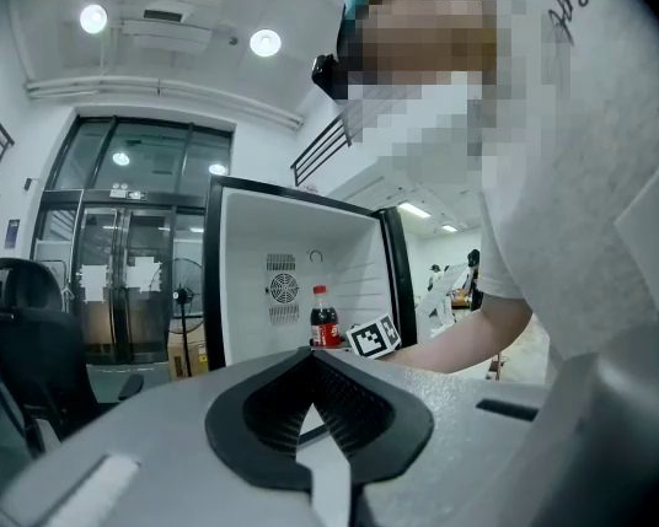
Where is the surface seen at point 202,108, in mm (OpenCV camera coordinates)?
(-2402, -3031, 2481)

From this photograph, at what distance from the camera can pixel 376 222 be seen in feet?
1.596

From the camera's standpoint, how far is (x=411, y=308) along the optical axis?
0.445m

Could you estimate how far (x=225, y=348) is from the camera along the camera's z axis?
219mm

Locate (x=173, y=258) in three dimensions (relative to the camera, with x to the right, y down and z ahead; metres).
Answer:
(-2.466, -0.075, 2.399)

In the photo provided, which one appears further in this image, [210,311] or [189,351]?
[189,351]

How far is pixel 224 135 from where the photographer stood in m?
3.042

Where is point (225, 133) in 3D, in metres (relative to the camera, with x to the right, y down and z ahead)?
(-2.119, -2.741, 3.054)

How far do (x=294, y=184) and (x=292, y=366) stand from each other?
3896 millimetres

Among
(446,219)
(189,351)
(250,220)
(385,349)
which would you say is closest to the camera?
(385,349)

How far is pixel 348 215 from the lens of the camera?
1.388ft

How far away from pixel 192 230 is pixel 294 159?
2494mm

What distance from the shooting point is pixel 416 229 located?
5.089m

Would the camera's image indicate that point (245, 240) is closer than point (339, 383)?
No

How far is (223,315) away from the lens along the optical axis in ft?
0.741

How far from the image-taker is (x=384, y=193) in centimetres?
306.8

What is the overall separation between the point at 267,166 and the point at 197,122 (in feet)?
5.795

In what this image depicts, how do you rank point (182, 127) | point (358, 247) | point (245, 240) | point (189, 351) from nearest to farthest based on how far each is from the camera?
point (245, 240) → point (358, 247) → point (189, 351) → point (182, 127)

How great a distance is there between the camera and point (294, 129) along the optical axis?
12.106ft

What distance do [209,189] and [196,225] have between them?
3210mm

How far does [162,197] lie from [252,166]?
66.54 inches

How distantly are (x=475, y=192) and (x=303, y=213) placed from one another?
4.121 m
